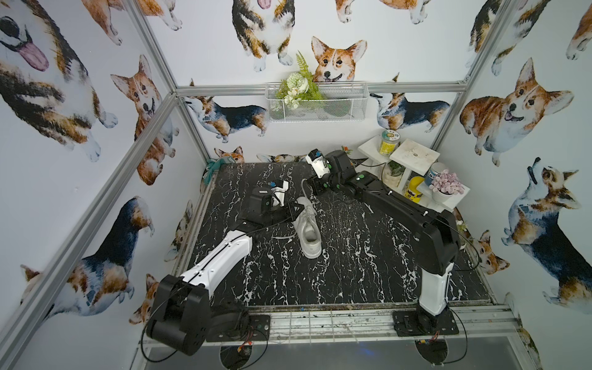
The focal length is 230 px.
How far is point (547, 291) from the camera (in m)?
0.66
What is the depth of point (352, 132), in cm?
113.2
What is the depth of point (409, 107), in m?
1.05
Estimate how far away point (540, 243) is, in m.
0.69
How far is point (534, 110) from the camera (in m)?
0.70
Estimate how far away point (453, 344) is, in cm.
72.3
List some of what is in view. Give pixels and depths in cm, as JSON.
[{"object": "white sneaker", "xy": [307, 224], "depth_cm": 89.9}, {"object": "blue white can", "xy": [436, 169], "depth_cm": 87.2}, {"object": "teal cloth", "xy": [213, 164], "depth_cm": 120.7}, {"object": "white wire basket", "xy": [352, 103], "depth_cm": 87.0}, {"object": "white green artificial flowers", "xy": [299, 85], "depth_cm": 79.0}, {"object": "pink flowers white pot", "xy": [447, 184], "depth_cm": 80.4}]
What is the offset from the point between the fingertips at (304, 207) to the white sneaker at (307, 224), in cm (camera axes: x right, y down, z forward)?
1.1, 7.5, 7.4
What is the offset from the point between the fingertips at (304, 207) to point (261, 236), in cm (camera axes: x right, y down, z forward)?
-11.3, 6.0, -18.9
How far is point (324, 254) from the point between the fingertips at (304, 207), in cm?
23.1
